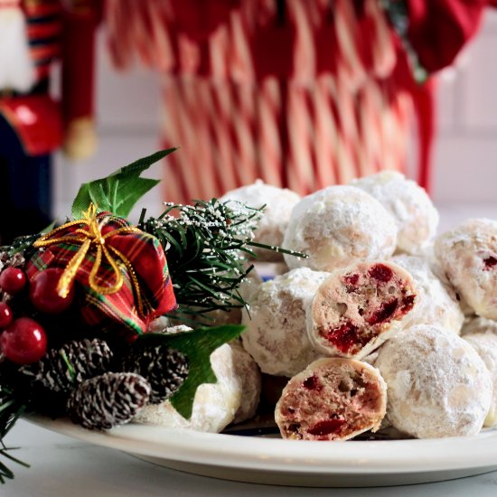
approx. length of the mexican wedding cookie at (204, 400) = 4 centimetres
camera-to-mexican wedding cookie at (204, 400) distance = 46 centimetres
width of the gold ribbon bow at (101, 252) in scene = 3 centimetres
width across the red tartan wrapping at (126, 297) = 4 centimetres
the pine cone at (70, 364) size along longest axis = 3 centimetres
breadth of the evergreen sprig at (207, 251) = 5 centimetres
